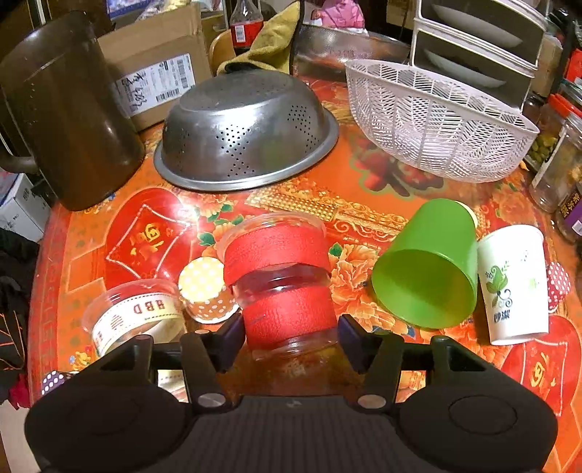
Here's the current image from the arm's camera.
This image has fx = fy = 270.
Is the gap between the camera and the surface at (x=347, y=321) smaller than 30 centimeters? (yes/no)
Yes

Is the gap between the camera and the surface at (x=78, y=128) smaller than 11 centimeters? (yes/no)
No

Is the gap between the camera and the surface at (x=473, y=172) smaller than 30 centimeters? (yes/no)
Yes

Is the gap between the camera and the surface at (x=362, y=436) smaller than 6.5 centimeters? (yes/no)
Yes

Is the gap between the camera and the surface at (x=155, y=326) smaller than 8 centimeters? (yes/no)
No

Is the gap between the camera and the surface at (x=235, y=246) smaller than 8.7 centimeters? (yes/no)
No

